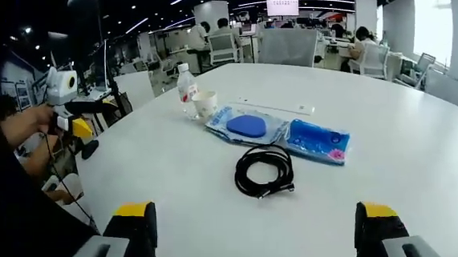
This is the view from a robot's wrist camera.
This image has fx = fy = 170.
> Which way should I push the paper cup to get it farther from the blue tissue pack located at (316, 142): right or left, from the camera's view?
Left.
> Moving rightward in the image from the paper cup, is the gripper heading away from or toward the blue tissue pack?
Toward.
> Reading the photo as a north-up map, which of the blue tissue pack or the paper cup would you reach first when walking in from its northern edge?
The paper cup.
